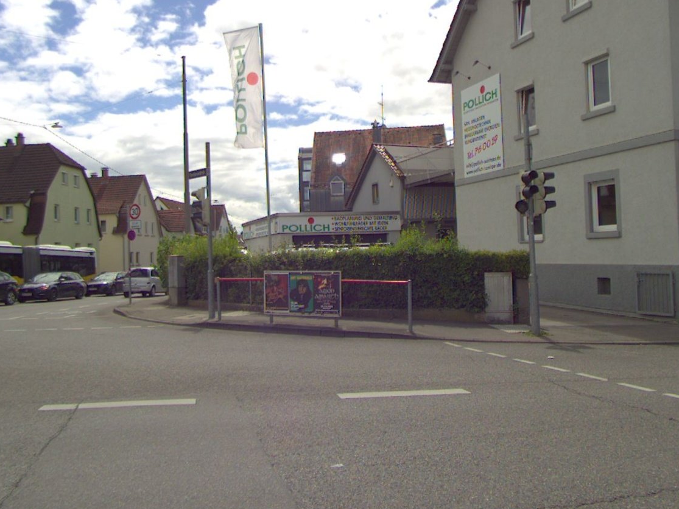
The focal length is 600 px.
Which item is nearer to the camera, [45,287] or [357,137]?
[45,287]

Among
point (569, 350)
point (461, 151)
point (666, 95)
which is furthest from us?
point (461, 151)

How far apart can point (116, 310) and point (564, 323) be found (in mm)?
12581

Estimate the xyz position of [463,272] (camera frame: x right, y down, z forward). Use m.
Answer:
(2.74, 0.38, 13.60)

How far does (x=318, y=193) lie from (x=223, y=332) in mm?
39673

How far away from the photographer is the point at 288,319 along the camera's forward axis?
13.0 m

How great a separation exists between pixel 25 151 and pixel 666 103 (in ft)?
151

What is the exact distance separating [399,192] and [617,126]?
1198 cm

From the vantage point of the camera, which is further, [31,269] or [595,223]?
[31,269]

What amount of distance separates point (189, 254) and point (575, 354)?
40.2 feet

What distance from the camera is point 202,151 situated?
14.8 metres

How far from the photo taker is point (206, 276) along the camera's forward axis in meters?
14.8

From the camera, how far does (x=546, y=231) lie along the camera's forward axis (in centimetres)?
1804

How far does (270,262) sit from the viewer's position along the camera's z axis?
15.3 meters

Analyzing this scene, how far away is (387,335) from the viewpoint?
453 inches

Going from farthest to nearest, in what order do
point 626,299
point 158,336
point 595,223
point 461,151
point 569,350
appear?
point 461,151 → point 595,223 → point 626,299 → point 158,336 → point 569,350

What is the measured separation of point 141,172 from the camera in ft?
202

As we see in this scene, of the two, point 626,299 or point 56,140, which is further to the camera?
point 56,140

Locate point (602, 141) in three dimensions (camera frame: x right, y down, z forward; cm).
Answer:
(676, -281, 1589)

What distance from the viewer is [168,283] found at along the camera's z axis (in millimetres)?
19149

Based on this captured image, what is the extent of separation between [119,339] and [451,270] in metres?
7.24

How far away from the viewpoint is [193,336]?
11.5m

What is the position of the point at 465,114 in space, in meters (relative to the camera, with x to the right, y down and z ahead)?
(4.47, -4.80, 21.55)
